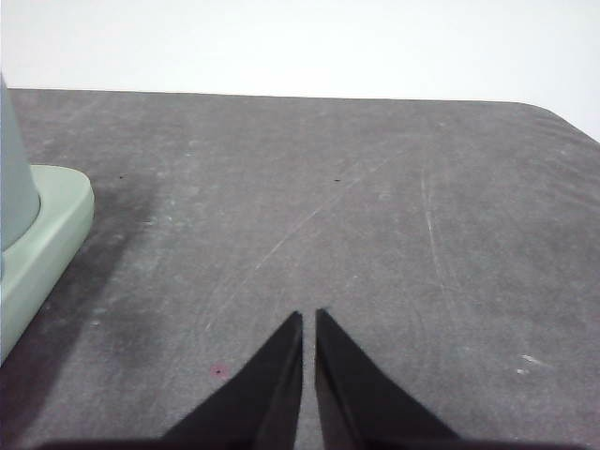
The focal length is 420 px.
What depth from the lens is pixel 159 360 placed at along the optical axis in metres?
0.252

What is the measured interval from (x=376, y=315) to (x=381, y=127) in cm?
36.2

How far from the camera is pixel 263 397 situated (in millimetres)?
77

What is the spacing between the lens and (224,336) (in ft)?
0.885

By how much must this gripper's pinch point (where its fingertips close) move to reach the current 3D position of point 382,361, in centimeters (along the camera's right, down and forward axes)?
(4.5, 5.5, 13.6)

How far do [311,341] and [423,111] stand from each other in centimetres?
49.6

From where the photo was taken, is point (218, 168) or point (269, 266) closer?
point (269, 266)

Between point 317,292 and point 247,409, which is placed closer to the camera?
point 247,409

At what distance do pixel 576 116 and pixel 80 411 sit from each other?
2.670 feet

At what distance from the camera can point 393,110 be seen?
2.154 feet

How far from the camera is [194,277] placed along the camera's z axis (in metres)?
0.314

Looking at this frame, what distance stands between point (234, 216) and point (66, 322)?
160mm

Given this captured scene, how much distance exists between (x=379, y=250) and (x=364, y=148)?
0.209 m

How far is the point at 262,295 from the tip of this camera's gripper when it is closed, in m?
0.182

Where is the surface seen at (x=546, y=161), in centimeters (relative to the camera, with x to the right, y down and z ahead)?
(29.2, -7.6, 52.1)

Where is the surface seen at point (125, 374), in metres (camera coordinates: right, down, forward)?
(-0.104, 0.086, 0.243)

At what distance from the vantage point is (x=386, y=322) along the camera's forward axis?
0.938ft

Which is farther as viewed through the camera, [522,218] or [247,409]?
[522,218]

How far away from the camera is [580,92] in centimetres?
70.1

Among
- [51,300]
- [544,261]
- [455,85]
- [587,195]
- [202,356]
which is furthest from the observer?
[455,85]

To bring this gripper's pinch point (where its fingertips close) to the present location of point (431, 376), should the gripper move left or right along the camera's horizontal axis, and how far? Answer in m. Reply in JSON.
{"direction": "right", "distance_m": 0.073}

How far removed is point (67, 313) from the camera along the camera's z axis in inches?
10.98

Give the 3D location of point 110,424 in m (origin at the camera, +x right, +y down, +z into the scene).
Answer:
(-0.101, 0.103, 0.218)

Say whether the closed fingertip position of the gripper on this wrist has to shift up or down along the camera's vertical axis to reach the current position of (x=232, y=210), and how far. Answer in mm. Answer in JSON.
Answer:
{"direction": "up", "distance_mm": 42}

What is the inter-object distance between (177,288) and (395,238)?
0.606 ft

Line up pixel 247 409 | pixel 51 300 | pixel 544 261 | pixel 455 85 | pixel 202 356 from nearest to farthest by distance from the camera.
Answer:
1. pixel 247 409
2. pixel 202 356
3. pixel 51 300
4. pixel 544 261
5. pixel 455 85

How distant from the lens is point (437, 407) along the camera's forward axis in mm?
235
